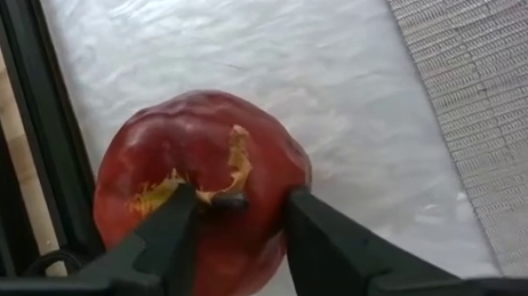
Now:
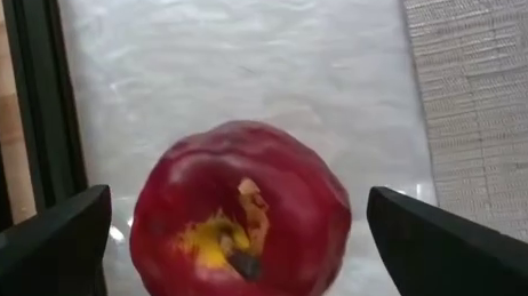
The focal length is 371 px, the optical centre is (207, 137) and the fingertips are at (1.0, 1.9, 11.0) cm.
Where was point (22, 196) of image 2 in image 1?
[44, 229]
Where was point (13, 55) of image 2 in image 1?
[16, 96]
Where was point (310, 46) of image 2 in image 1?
[292, 31]
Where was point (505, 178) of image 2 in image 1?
[522, 125]
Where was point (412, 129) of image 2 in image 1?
[410, 93]
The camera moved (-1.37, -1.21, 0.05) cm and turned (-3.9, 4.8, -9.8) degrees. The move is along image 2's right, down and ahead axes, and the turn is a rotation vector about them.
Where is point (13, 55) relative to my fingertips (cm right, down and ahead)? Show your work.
Same point in image 1: (16, 96)
Lens distortion: small
With the camera's turn undone = (16, 96) rotated by (3.9, -4.8, 9.8) degrees = (-15, 31)
Parallax in x = -15 − 13 = -28 px
Pixels from centre = -15 − 207 = -222 px
Depth = (focal length × move right − pixels from centre × move ahead) ÷ parallax = (371 × (-1.37) − (-222) × 0.05) ÷ (-28) = (-508.27 − (-11.1)) ÷ (-28) = -497.17 ÷ (-28) = 17.8 cm
Right of the camera = (x − centre x) × depth ÷ focal length = (13 − 207) × 17.8 ÷ 371 = -9.3 cm
Down from the camera = (y − centre y) × depth ÷ focal length = (55 − 137) × 17.8 ÷ 371 = -3.9 cm
Offset = (right, down, depth) − fingertips = (-9.3, -3.9, 17.8) − (1.0, 1.9, 11.0) = (-10.3, -5.8, 6.8) cm
Between the fingers? no
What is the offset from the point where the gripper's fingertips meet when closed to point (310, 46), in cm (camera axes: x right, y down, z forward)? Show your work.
Same point in image 1: (292, 31)
Lens distortion: small
With the camera's turn undone = (292, 31) rotated by (3.9, -4.8, 9.8) degrees = (280, 19)
Parallax in x = 280 − 310 = -30 px
Pixels from centre = 280 − 207 = 73 px
Depth = (focal length × move right − pixels from centre × move ahead) ÷ parallax = (371 × (-1.37) − 73 × 0.05) ÷ (-30) = (-508.27 − 3.65) ÷ (-30) = -511.92 ÷ (-30) = 17.1 cm
Right of the camera = (x − centre x) × depth ÷ focal length = (310 − 207) × 17.1 ÷ 371 = 4.7 cm
Down from the camera = (y − centre y) × depth ÷ focal length = (46 − 137) × 17.1 ÷ 371 = -4.2 cm
Offset = (right, down, depth) − fingertips = (4.7, -4.2, 17.1) − (1.0, 1.9, 11.0) = (3.7, -6.1, 6.1) cm
Between the fingers? no
